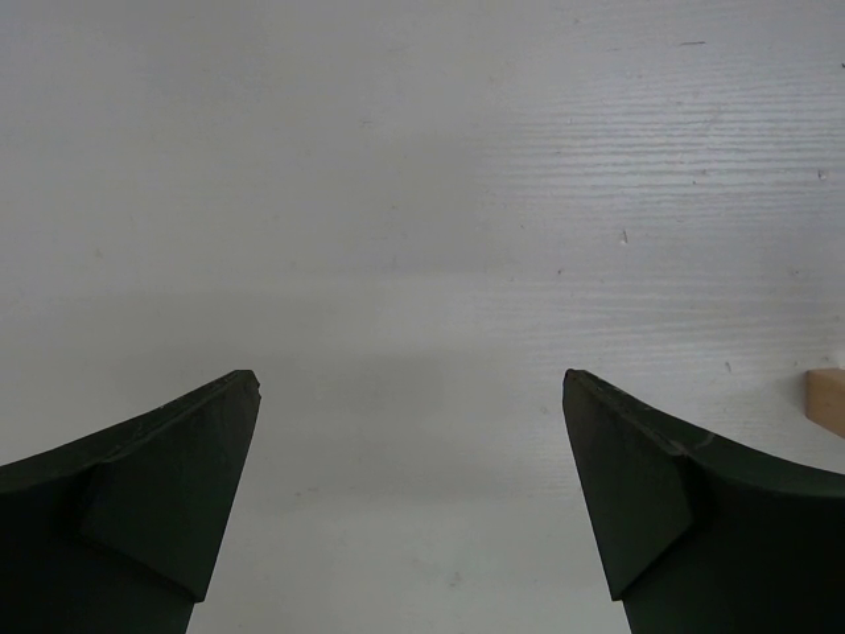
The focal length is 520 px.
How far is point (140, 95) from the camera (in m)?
0.248
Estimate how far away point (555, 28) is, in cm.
22.7
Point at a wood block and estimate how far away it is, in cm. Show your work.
Position in the image: (825, 383)
Edge pixels: (825, 369), (825, 427)
Span in the image = 427 - 369 = 58 px
Real span ≈ 2.6 cm
Depth = focal length * real span / span in the image = 520 * 2.6 / 58 = 23.3 cm
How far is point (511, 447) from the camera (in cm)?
26.2
